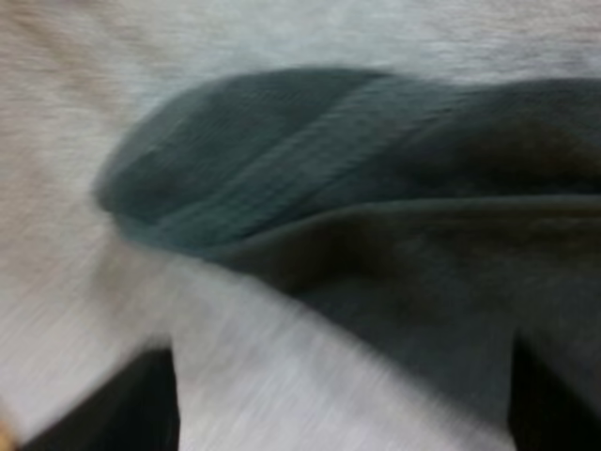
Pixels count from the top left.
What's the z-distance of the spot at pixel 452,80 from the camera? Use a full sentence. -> The distance from the camera to the spot at pixel 452,80 comes out to 9.3 inches.
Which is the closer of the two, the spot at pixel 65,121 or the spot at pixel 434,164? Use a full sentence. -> Weighing the spot at pixel 65,121 against the spot at pixel 434,164 for camera distance, the nearer is the spot at pixel 434,164.
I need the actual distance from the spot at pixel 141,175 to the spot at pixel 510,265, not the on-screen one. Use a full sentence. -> The real-world distance between the spot at pixel 141,175 and the spot at pixel 510,265 is approximately 6.5 inches.
